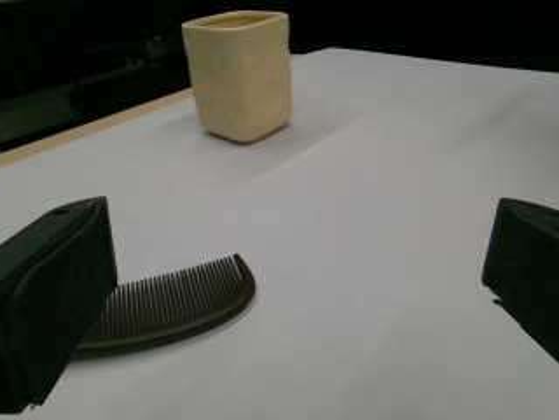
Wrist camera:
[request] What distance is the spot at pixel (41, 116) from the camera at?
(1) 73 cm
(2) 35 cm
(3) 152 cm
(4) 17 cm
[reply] (3)
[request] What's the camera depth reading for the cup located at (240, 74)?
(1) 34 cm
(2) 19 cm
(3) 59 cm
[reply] (1)
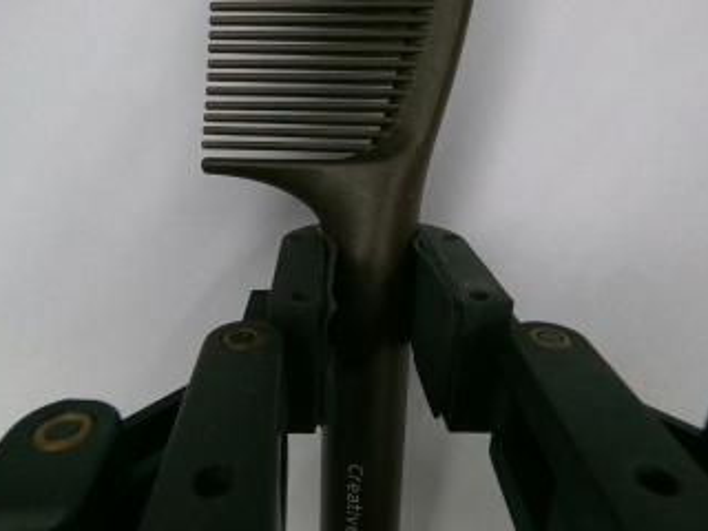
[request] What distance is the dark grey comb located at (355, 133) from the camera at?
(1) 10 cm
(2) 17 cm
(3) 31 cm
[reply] (1)
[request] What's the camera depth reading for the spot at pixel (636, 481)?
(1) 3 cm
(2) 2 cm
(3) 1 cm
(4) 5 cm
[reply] (4)
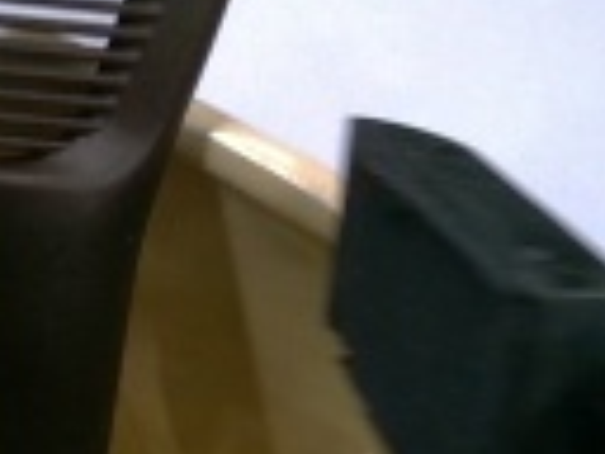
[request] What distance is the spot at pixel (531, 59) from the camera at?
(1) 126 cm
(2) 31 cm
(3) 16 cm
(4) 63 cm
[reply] (2)
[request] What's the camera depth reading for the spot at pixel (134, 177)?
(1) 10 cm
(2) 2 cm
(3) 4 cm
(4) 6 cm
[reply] (1)
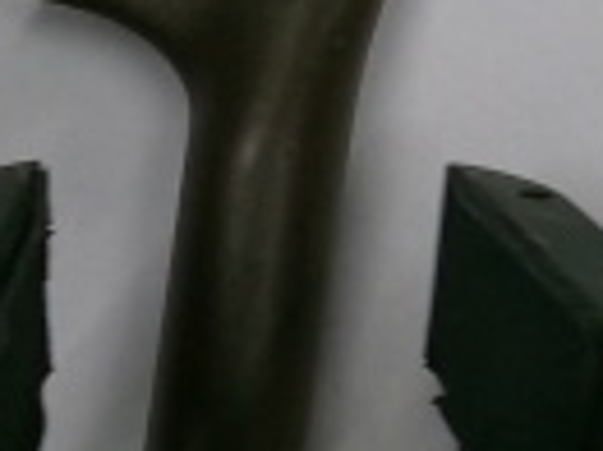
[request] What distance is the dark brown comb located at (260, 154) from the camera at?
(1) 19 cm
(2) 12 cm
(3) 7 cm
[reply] (2)
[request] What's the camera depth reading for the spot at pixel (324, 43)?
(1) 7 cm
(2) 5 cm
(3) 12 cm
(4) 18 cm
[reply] (3)
